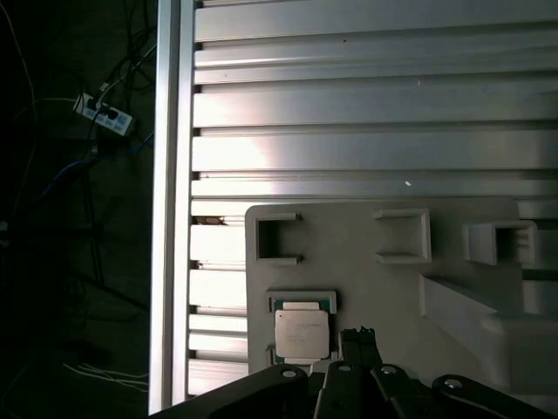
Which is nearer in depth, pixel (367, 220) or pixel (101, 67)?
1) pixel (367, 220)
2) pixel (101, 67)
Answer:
1)
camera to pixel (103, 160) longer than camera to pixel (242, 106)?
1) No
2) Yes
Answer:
2)
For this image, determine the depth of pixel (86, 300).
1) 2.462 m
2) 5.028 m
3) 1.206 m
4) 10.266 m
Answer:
3)
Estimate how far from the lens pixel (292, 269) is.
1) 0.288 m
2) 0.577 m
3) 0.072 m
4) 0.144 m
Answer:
1)
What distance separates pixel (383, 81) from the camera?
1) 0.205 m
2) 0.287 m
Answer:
2)
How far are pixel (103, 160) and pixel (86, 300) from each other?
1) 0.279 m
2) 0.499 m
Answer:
2)
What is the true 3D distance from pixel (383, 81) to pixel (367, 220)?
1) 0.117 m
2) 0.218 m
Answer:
1)
